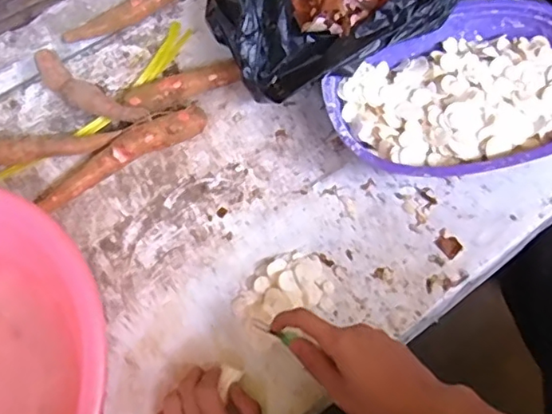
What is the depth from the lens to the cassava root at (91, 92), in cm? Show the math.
Edges: (34, 55), (140, 121)
Actual size across the view: about 16.0 cm
Apparent size = sqrt((140 - 34)^2 + (121 - 55)^2) = 125 px
Focal length: about 560 px
Distance = focal length * actual size / apparent size = 560 * 16.0 / 125 = 71.7 cm
